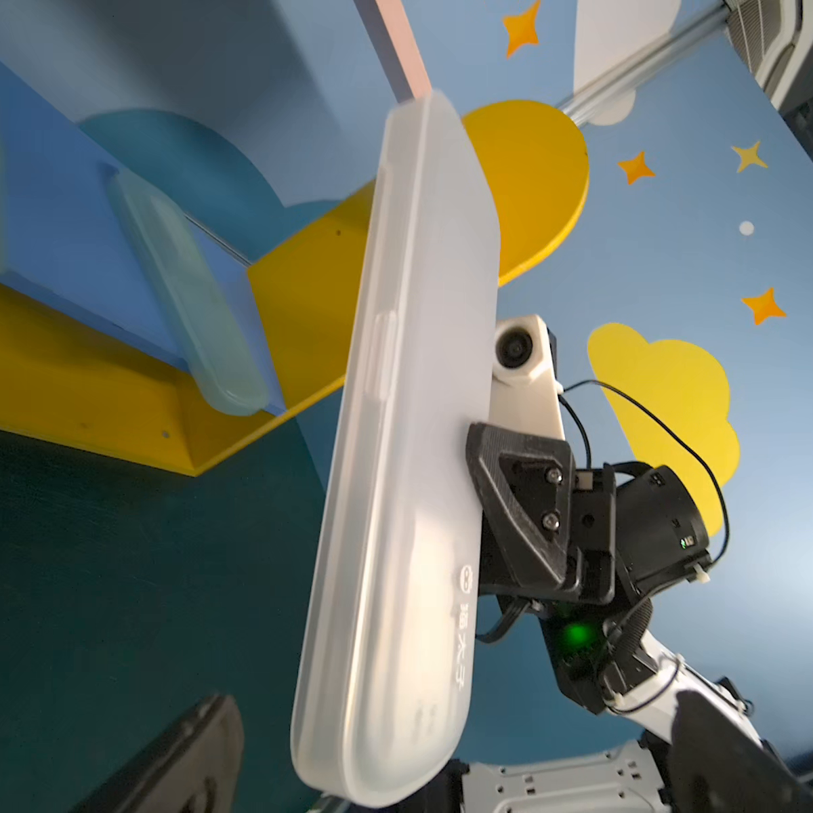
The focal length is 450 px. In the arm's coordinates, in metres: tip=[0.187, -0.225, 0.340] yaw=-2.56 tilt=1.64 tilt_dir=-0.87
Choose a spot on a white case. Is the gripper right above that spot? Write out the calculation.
White case: at (381, 704)
Going straight down, the gripper lands: left of the picture
Offset right in the picture ≈ 0.007 m
Offset up in the picture ≈ 0.017 m
Picture right, in the arm's axes = (cos(yaw), sin(yaw)) = (cos(-2.56), sin(-2.56)) = (-0.836, -0.549)
Picture up, in the arm's axes = (-sin(yaw), cos(yaw)) = (0.549, -0.836)
Move = offset right * picture right + offset up * picture up = 0.007 * (-0.836, -0.549) + 0.017 * (0.549, -0.836) = (0.003, -0.018) m
New position = tip + move = (0.187, -0.225) + (0.003, -0.018) = (0.190, -0.243) m
Length of the move = sqrt(0.003^2 + (-0.018)^2) = 0.018 m
Lined up (within 0.02 m)? 0.018 < 0.02, so yes
